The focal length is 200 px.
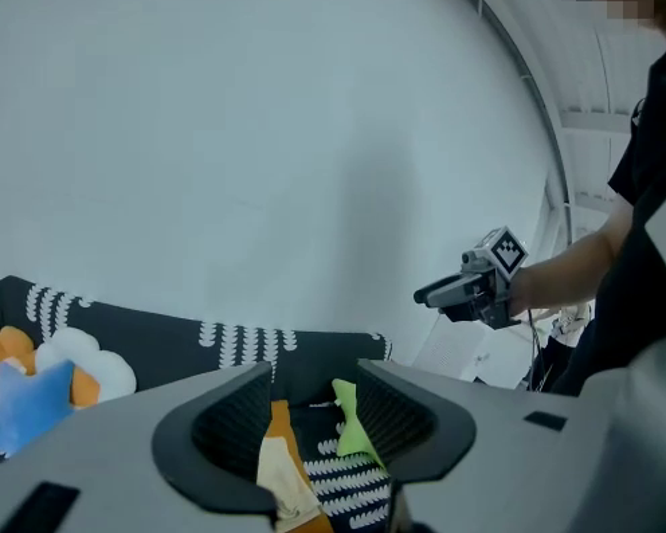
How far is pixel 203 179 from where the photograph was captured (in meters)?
0.445

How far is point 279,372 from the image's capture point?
2.060ft

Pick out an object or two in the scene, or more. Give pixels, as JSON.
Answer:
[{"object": "shorts", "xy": [278, 470]}]

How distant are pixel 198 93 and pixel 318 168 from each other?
15.94 inches

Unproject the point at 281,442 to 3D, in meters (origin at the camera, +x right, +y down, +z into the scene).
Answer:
(-0.120, 0.449, 0.412)

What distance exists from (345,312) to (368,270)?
185 millimetres

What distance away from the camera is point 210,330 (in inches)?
21.11

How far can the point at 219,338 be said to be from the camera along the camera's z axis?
1.778 feet

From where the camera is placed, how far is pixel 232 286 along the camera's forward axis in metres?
0.565

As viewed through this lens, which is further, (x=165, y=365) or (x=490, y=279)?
(x=165, y=365)

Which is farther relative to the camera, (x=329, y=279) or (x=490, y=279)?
(x=329, y=279)

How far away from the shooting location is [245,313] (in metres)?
0.608

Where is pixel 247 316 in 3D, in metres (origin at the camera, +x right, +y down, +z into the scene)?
(-0.275, 0.164, 0.615)

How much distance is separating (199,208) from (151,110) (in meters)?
0.307

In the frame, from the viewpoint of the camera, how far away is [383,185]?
69.1cm

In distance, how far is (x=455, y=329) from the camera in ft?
3.307

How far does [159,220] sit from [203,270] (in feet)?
0.609

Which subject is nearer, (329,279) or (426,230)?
(329,279)
